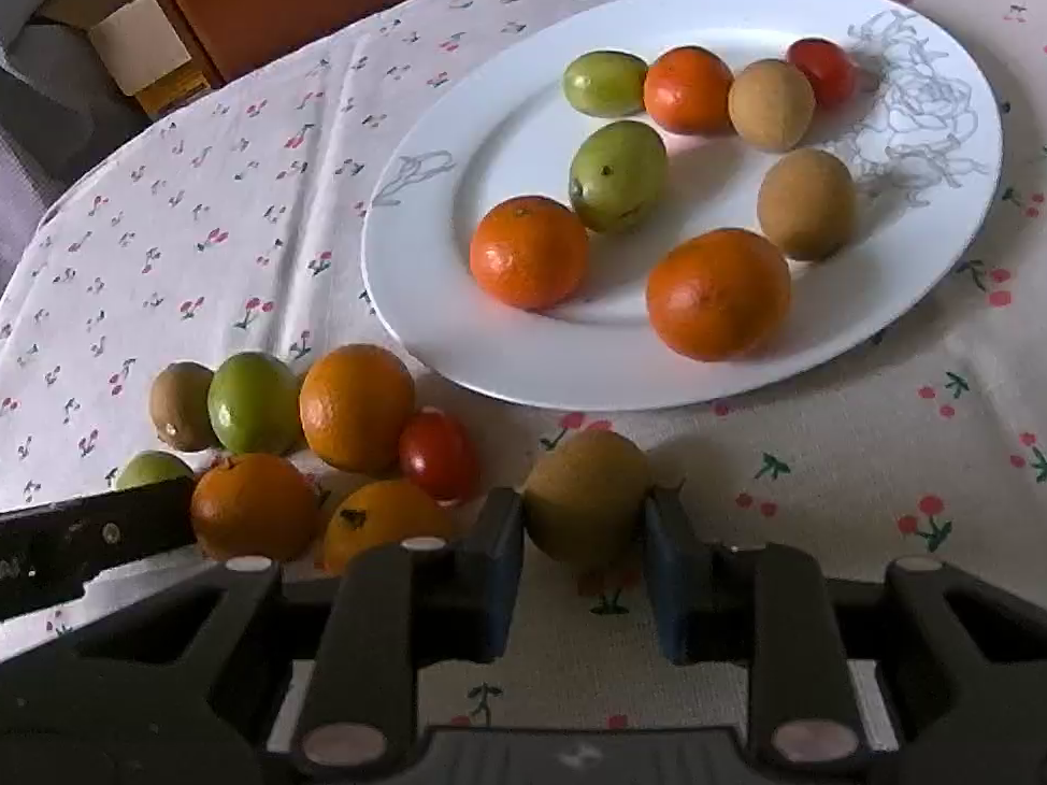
Which one is deeper in the image, the orange seen at <723, 289> or the white plate?
The white plate

How far from the camera would you say the green fruit seen at <621, 162> is, in inches?
8.7 inches

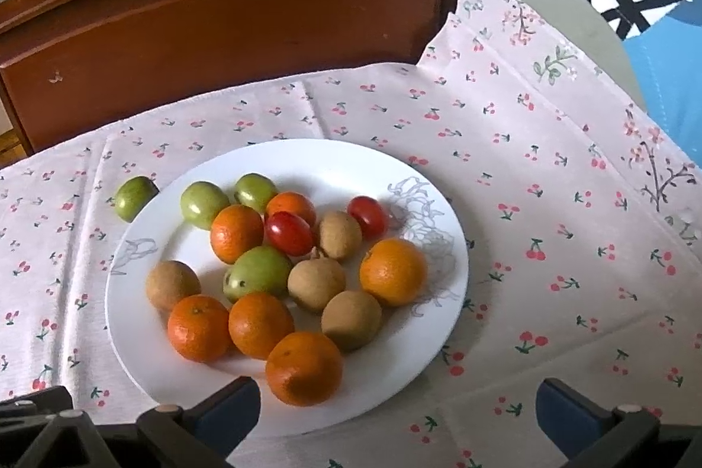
Which one is deeper in the image, the orange seen at <306, 365> or the white plate?
The white plate

How far from the camera would you say the cloth seen at <618, 277> is, in inches?
9.6 inches

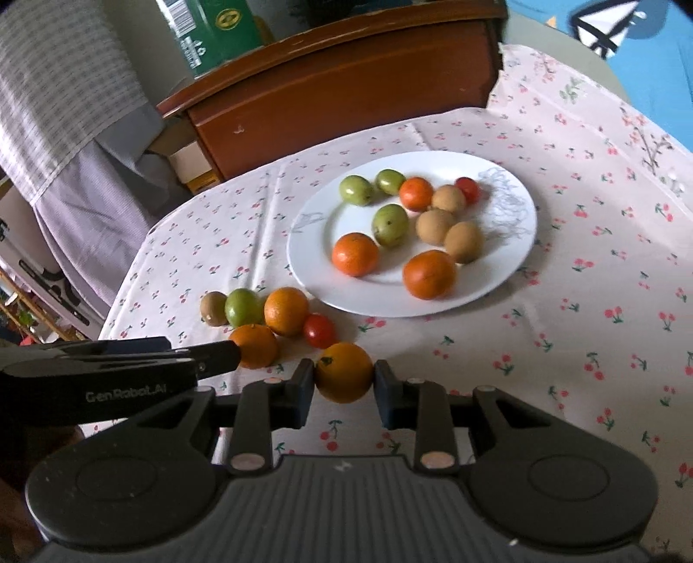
Which one is deeper in the image, the yellow fruit seen at <287, 303> or the orange seen at <345, 366>?
The yellow fruit

How far from the camera would you say the red tomato seen at <318, 329> is, in inches?
7.9 inches

